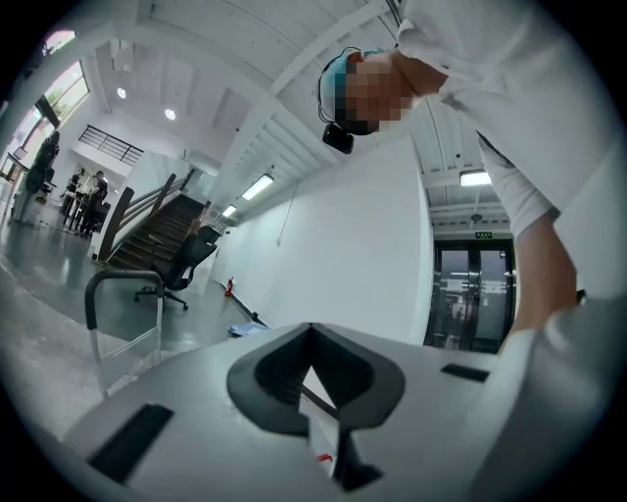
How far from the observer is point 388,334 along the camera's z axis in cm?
87.0

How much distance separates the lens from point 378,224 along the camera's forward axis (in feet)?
4.046

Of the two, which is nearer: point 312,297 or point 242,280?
point 312,297

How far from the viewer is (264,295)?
2081 mm

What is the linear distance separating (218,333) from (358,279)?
4.848 ft

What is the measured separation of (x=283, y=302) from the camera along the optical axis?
173.0 centimetres

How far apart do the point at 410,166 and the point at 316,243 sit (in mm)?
1281

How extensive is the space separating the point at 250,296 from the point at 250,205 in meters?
2.740

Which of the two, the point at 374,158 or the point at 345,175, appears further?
the point at 345,175

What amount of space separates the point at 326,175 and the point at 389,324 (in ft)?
6.696

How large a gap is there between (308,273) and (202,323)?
4.372 feet

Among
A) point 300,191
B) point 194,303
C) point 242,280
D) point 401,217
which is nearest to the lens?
point 401,217

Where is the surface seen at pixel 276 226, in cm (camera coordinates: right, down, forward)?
(-65.6, -43.5, 256.6)

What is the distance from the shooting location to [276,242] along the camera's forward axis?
7.726 ft

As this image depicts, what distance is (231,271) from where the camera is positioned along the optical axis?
351.6cm

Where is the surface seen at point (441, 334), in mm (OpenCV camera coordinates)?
(2701, 1768, 2295)

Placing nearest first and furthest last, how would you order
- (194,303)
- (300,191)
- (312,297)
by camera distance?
(312,297), (194,303), (300,191)

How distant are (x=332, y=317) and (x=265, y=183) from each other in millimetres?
2295

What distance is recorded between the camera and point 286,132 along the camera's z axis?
1697 millimetres

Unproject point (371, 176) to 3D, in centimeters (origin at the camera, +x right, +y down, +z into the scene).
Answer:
(63.9, -82.0, 146.4)

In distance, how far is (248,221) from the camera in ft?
13.010

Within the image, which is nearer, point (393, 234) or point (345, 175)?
point (393, 234)

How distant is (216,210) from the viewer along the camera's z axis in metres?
4.585
